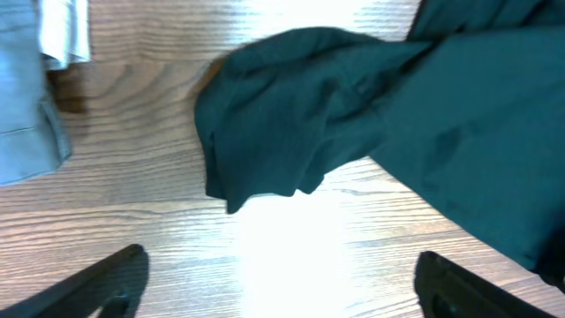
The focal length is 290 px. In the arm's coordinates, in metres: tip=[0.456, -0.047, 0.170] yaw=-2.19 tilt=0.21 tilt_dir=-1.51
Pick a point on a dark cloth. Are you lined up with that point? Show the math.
Dark cloth: at (440, 102)
Spot straight below the gripper: (251, 137)
Gap right in the image ≈ 0.179 m
Gap up in the image ≈ 0.029 m
Image right, in the arm's axes = (cos(yaw), sin(yaw)) = (cos(-2.19), sin(-2.19)) = (-0.580, -0.814)
Image up, in the arm's axes = (-sin(yaw), cos(yaw)) = (0.814, -0.580)
Move = gap right × image right + gap up × image up = 0.179 × (-0.580, -0.814) + 0.029 × (0.814, -0.580) = (-0.080, -0.163) m
Goal = tip + move = (0.456, -0.047) + (-0.080, -0.163) = (0.376, -0.210) m
Distance to move = √((-0.080)² + (-0.163)²) = 0.182 m
Lined up (within 0.02 m)? 0.182 ≥ 0.02, so no
